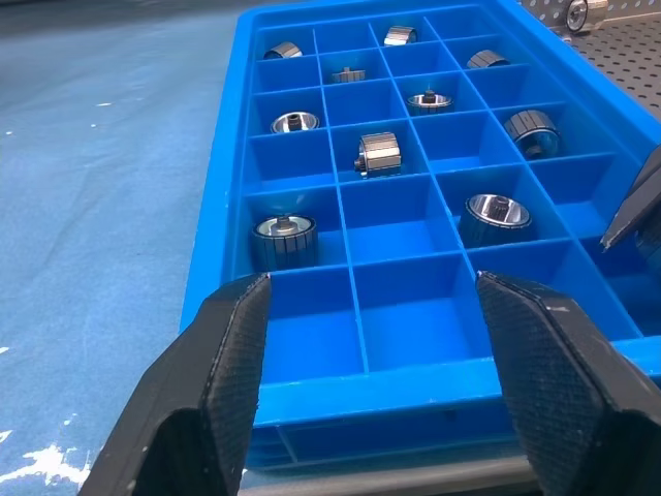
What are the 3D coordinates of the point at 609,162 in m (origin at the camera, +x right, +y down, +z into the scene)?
(0.156, -0.048, 0.224)

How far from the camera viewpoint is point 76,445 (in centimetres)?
17.1

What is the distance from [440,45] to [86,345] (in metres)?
0.333

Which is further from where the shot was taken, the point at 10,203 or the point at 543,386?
the point at 10,203

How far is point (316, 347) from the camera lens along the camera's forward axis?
188mm

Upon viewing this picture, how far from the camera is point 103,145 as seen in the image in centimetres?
34.6

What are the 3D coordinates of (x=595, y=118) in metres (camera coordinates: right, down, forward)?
(0.154, -0.076, 0.233)

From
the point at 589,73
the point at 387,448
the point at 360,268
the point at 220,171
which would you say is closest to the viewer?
the point at 387,448

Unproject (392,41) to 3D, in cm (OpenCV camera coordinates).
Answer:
(5.5, -18.3, 35.4)

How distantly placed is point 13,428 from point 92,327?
0.178ft

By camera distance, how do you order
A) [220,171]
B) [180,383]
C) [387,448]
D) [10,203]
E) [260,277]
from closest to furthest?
[180,383], [260,277], [387,448], [220,171], [10,203]

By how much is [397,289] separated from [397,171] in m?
0.083

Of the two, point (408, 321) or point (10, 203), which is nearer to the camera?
point (408, 321)

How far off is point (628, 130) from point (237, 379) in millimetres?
238

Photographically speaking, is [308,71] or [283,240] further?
[308,71]

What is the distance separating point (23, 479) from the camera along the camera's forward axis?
0.164 meters

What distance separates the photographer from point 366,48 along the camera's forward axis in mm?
370

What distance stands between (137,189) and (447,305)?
0.763 feet

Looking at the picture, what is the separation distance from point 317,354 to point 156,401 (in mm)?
129

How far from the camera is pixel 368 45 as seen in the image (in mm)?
369

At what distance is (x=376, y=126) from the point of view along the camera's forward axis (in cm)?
26.0

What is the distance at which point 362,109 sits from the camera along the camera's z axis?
30.7 cm

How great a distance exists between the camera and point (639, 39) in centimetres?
39.7
